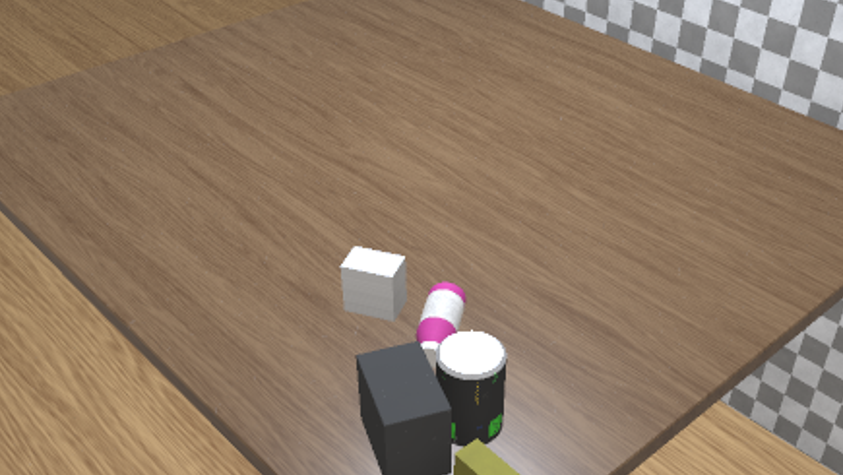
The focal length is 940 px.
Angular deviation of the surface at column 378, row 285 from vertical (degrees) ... 1
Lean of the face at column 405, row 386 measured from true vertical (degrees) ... 90
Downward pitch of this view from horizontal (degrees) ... 35
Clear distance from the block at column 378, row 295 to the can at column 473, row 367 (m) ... 0.16
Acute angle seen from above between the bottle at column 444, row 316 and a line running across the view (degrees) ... 78
